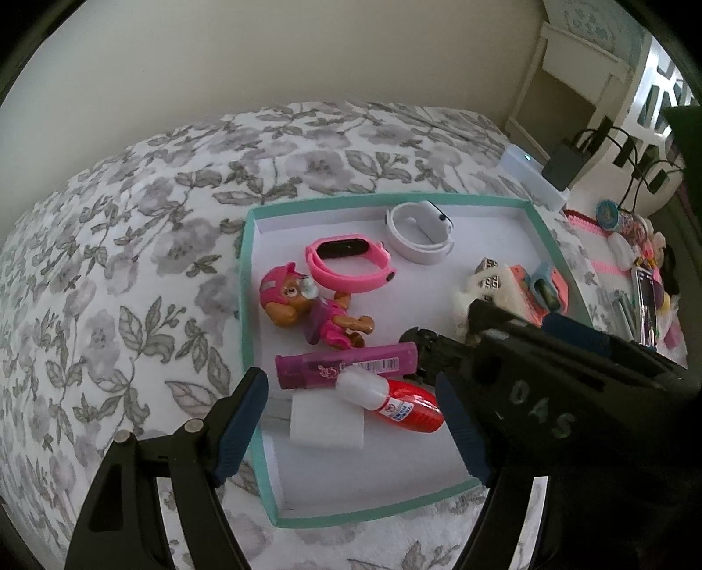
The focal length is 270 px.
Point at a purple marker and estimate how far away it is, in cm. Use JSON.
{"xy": [315, 368], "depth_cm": 14.1}
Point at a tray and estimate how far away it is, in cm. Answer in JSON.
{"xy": [400, 470], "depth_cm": 15.3}
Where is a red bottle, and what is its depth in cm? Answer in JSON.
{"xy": [403, 404], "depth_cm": 13.6}
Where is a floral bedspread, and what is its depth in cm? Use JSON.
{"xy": [120, 287], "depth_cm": 20.0}
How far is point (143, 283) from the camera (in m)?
0.203
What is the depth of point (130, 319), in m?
0.187
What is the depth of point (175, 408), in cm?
16.1
